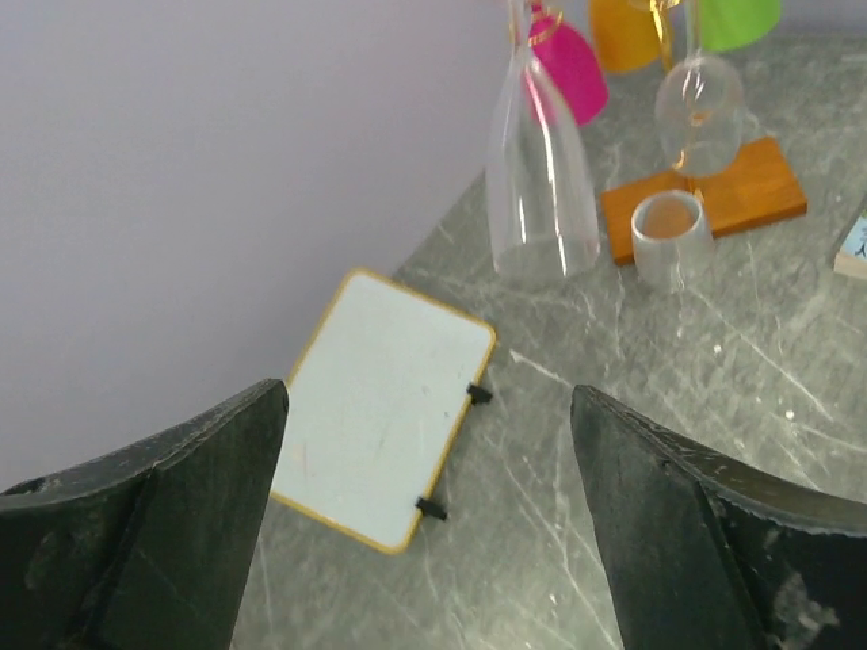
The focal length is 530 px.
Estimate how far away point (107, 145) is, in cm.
55.0
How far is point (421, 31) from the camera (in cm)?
72.6
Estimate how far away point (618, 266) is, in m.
0.67
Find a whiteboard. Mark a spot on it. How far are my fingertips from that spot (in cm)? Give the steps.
Where the fingertips would meet: at (436, 395), depth ≈ 14.9 cm
Whiteboard: at (386, 369), depth ≈ 65.4 cm
Ahead = object depth − fingertip depth = 65.4 − 14.9 = 50.5 cm
Right of the fingertips ≈ -5.7 cm
Down from the fingertips ≈ 3.1 cm
Distance = √(ahead² + right² + down²) = √(50.5² + (-5.7)² + 3.1²) = 50.9 cm
